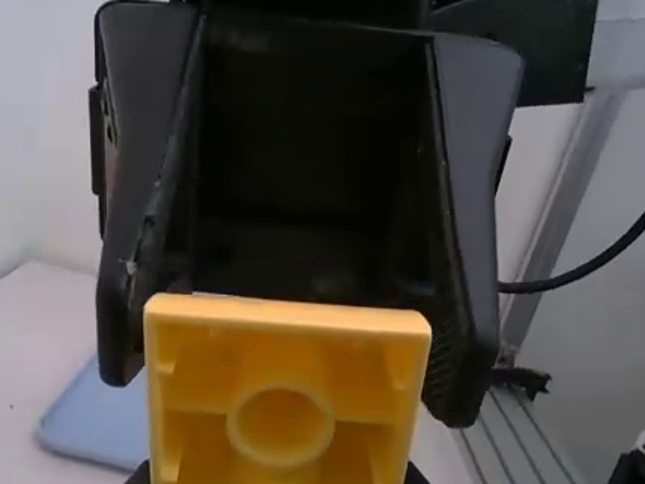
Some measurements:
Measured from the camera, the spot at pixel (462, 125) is 10.7 cm away.
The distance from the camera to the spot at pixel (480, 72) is 12.1 cm.
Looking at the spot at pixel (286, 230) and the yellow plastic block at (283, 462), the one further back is the spot at pixel (286, 230).
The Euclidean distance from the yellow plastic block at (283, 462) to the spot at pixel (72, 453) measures 53.3 cm.
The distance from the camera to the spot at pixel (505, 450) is 73.0 cm.
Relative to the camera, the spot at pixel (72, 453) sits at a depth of 52.1 cm.
